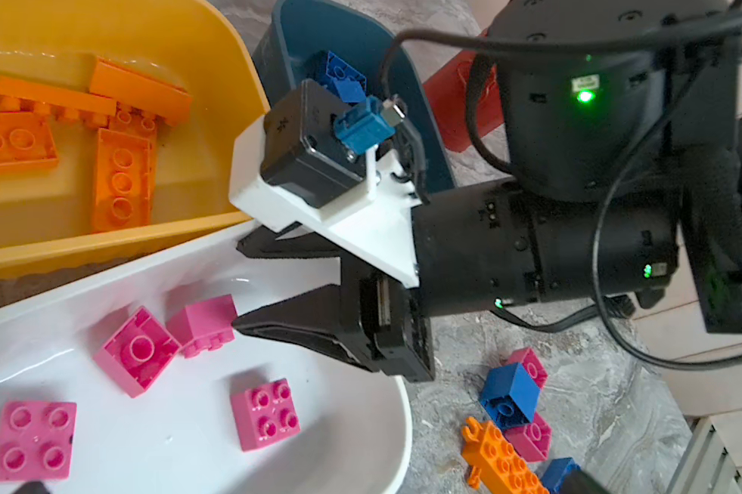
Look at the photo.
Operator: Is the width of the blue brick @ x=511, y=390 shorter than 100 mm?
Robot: yes
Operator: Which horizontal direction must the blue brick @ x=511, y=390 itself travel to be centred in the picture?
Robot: left
